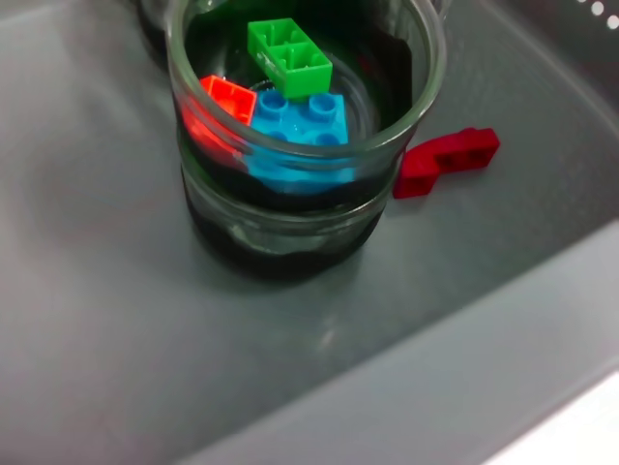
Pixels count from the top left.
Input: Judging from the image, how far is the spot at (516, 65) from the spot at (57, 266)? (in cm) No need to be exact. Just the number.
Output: 23
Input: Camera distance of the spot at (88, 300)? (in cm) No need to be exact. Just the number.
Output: 21
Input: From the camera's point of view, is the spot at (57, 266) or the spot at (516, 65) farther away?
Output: spot at (516, 65)
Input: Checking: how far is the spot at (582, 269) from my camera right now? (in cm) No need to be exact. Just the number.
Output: 24
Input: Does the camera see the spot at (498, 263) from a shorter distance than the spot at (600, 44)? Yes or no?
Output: yes
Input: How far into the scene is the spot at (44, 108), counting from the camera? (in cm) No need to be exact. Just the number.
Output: 25
